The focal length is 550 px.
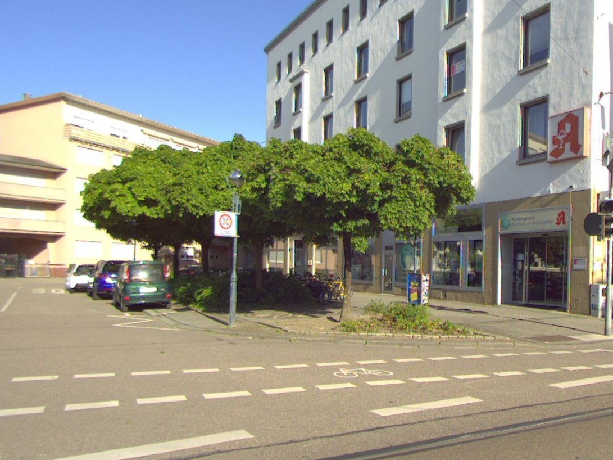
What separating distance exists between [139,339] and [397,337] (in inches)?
206

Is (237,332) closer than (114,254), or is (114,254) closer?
(237,332)

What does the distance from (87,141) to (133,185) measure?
34.4 meters

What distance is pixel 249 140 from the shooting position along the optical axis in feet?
62.4

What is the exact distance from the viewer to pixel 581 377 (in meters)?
7.18

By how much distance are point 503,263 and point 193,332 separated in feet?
42.5

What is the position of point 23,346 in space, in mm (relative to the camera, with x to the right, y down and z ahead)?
(-4897, 1985, 10301)

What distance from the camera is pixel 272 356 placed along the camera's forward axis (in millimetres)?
9464

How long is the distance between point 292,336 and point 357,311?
173 inches

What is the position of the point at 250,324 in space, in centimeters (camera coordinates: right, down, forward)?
(-135, 224, 1378)

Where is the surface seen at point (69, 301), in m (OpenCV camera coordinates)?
(-8.87, 2.64, 22.22)

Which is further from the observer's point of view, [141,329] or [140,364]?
[141,329]

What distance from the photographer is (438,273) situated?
962 inches

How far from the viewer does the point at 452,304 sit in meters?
19.2

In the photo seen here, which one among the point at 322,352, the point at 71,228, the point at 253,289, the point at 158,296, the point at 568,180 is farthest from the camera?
the point at 71,228

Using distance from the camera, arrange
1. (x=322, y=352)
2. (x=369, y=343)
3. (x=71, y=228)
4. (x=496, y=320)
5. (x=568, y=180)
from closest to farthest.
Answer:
(x=322, y=352)
(x=369, y=343)
(x=496, y=320)
(x=568, y=180)
(x=71, y=228)

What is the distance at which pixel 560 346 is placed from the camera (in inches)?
419

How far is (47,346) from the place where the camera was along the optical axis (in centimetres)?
1038

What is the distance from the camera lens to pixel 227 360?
9083mm

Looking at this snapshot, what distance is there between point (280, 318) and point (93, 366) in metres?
6.81

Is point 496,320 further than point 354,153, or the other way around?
point 496,320

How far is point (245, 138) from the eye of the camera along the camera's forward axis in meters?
19.0

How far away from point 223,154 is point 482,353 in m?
11.6
